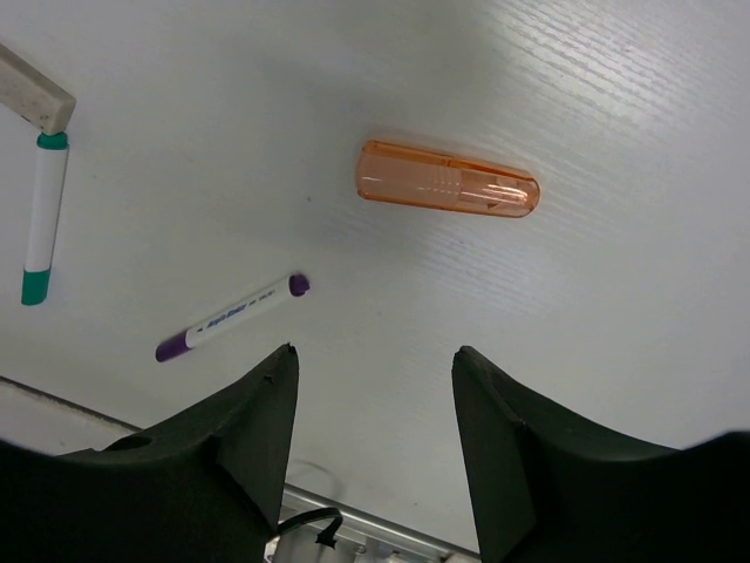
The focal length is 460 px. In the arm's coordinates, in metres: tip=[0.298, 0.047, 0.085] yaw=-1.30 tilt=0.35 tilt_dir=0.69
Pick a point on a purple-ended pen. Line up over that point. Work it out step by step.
Purple-ended pen: at (293, 286)
Where the gripper would land: (405, 228)
Offset right in the picture ≈ -0.061 m
Offset up in the picture ≈ -0.036 m
Picture right, in the arm's axes = (cos(yaw), sin(yaw)) = (cos(-1.30), sin(-1.30)) = (0.267, -0.964)
Picture up, in the arm's axes = (-sin(yaw), cos(yaw)) = (0.964, 0.267)
Move = offset right * picture right + offset up * picture up = -0.061 * (0.267, -0.964) + (-0.036) * (0.964, 0.267) = (-0.051, 0.049) m
New position = tip + move = (0.298, 0.047) + (-0.051, 0.049) = (0.247, 0.096) m
Length of the move = sqrt((-0.051)^2 + 0.049^2) = 0.071 m
Already lined up (within 0.02 m)? 0.071 >= 0.02, so no
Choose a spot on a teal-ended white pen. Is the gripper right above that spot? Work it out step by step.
Teal-ended white pen: at (50, 146)
Where the gripper would land: (405, 228)
Offset right in the picture ≈ -0.179 m
Offset up in the picture ≈ 0.039 m
Picture right, in the arm's axes = (cos(yaw), sin(yaw)) = (cos(-1.30), sin(-1.30)) = (0.267, -0.964)
Picture up, in the arm's axes = (-sin(yaw), cos(yaw)) = (0.964, 0.267)
Move = offset right * picture right + offset up * picture up = -0.179 * (0.267, -0.964) + 0.039 * (0.964, 0.267) = (-0.010, 0.183) m
New position = tip + move = (0.298, 0.047) + (-0.010, 0.183) = (0.288, 0.230) m
Length of the move = sqrt((-0.010)^2 + 0.183^2) = 0.183 m
Lined up (within 0.02 m)? 0.183 >= 0.02, so no
